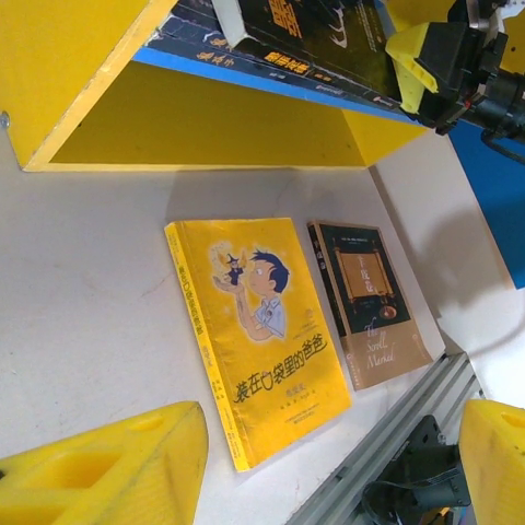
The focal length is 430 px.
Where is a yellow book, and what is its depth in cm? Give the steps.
Pixel: (256, 316)
Edge pixels: (228, 221), (295, 439)
Size in the image = √((295 − 228)² + (439 − 221)²) = 228 px
Actual size ≈ 20.6 cm
Depth = focal length × actual size ÷ size in the image = 430 × 20.6 ÷ 228 = 38.9 cm
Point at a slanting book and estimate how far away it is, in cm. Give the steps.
Pixel: (377, 330)
Edge pixels: (343, 225), (394, 376)
Size in the image = √((394 − 343)² + (376 − 225)²) = 159 px
Actual size ≈ 20.4 cm
Depth = focal length × actual size ÷ size in the image = 430 × 20.4 ÷ 159 = 55.2 cm
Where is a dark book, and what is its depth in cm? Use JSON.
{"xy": [327, 41], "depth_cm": 30.8}
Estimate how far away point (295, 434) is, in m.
0.375
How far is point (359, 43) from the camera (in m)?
0.356
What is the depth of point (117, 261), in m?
0.324
